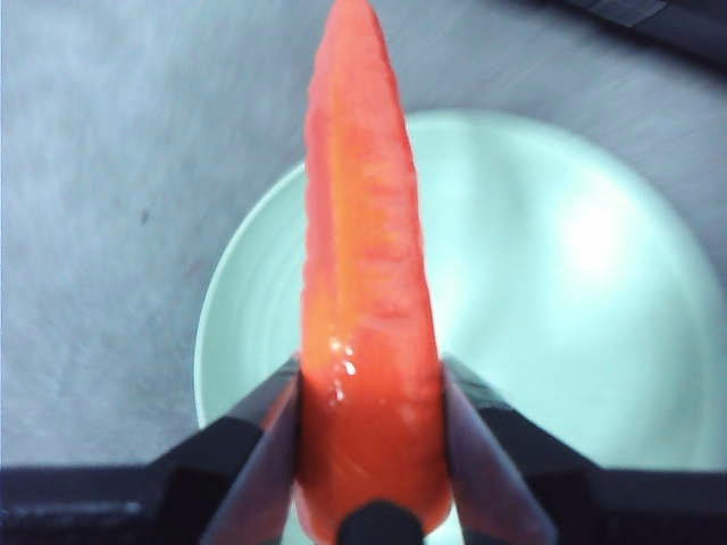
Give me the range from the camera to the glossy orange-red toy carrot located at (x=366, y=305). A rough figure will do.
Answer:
4 inches
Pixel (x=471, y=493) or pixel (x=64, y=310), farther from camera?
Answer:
pixel (x=64, y=310)
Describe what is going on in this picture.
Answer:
A gripper is holding a shiny orange-red object shaped like a carrot, with its narrow end pointing away from the gripper. Behind it is a round, pale green dish on a mottled grey surface. The background is a little blurry.
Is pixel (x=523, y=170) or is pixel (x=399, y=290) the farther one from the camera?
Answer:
pixel (x=523, y=170)
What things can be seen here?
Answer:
A carrot-shaped object, a pale green round dish, dark gripper fingers, a grey surface
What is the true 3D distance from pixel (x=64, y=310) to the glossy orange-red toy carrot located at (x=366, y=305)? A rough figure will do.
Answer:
9 inches
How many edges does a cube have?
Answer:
Twelve
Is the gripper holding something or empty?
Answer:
Holding something
